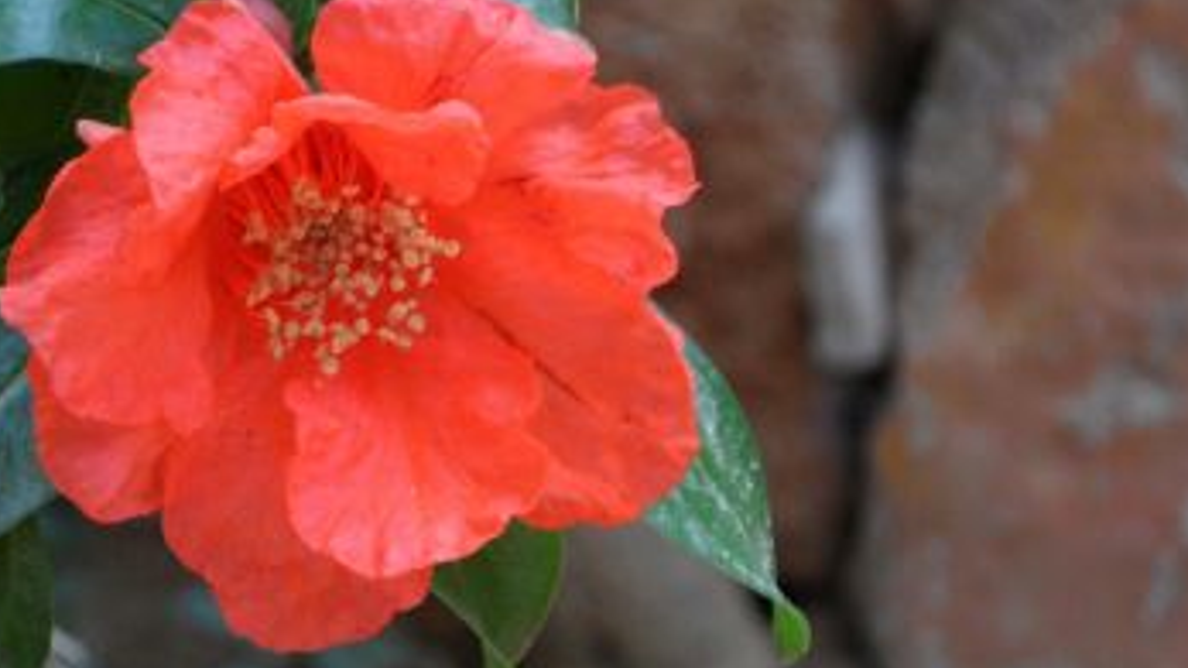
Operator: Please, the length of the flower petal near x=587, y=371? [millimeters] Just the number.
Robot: 32
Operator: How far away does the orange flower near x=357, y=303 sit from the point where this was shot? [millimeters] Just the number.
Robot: 331
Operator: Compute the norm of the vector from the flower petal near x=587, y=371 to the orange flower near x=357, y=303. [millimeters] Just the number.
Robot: 23
